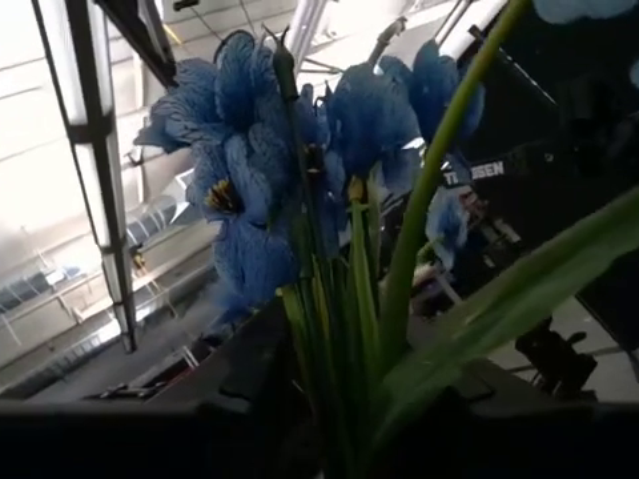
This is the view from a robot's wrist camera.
Depth of the blossoms at (272, 173) from the viewer (m)? Answer in a sentence.
It's roughly 0.11 m from the lens.
Depth reading at the spot at (80, 249) (m)? Tell me briefly.
Roughly 3.46 m.
For this image, determine the depth of the spot at (393, 345). (Unit: m) Answer in a sentence.
That's 0.08 m.
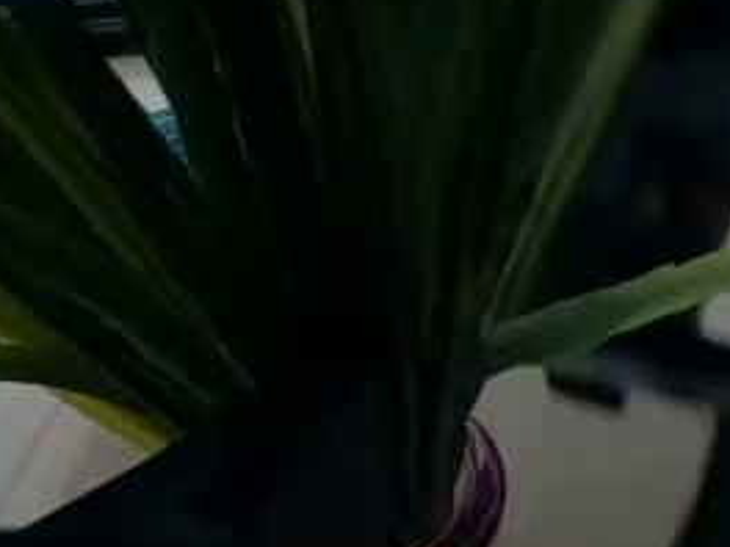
Depth of the spot at (42, 363) from the viewer (m)? Answer in a sentence.
It's roughly 0.11 m from the lens.
Depth reading at the green stems at (360, 169) (m)? Tell me briefly.
Roughly 0.09 m.
For this image, determine the depth of the spot at (319, 150). (Unit: m) Answer in a sentence.
That's 0.09 m.
